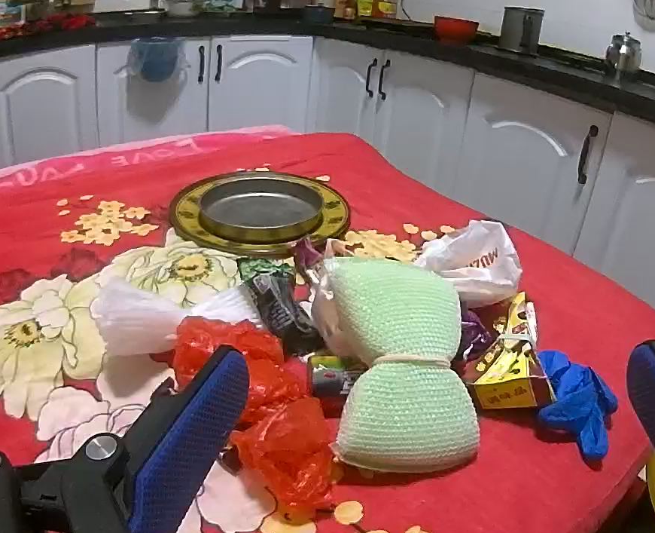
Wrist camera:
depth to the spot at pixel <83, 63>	1263 millimeters.
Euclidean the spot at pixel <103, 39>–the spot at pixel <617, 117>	1484 millimeters.
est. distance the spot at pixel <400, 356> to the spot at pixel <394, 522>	93 millimeters.
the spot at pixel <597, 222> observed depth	841 millimeters.
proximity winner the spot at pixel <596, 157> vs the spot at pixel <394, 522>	The spot at pixel <394, 522>.
